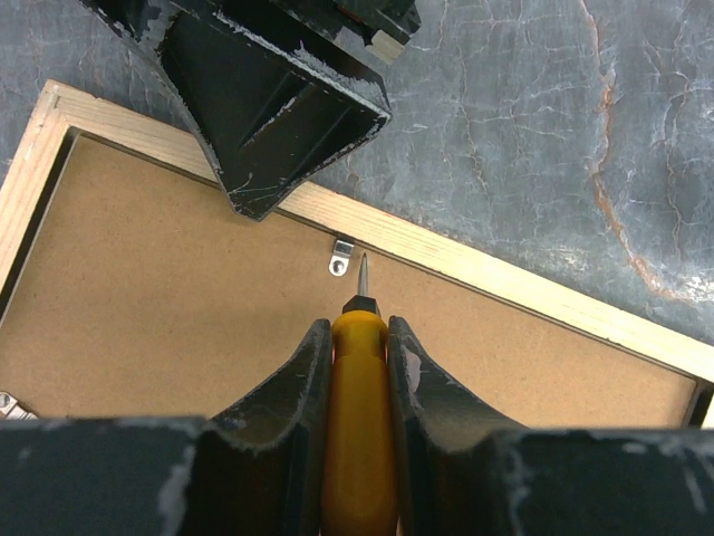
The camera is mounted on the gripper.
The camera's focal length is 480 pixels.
Prompt: Depth estimate for the point at (169, 211), please.
Response: 21 centimetres

Prompt: Tell me the distance from the viewpoint to the point at (553, 22).
Response: 23 centimetres

Prompt: Report the depth value at the point at (389, 233).
Response: 21 centimetres

Prompt: Let me know the depth of the point at (17, 104).
Response: 21 centimetres

Prompt: For this image, determine the depth of the point at (92, 382).
Response: 21 centimetres

Prompt: Q: distance between the point at (92, 382) and the point at (389, 233)?
Response: 14 centimetres

